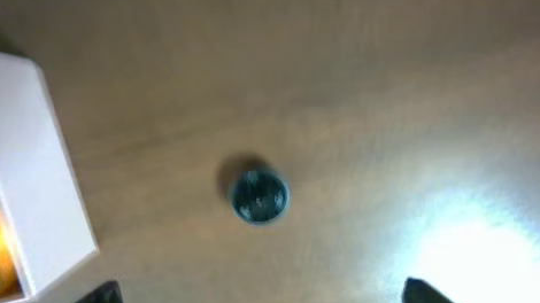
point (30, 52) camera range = 334 mm
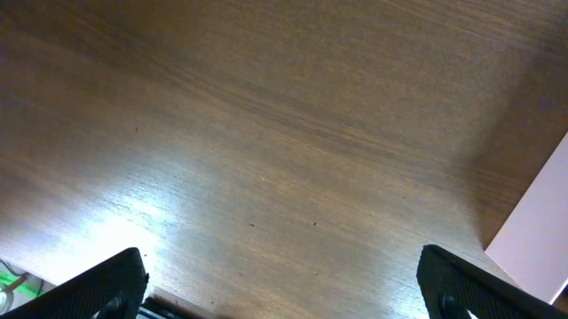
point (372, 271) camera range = 372 mm
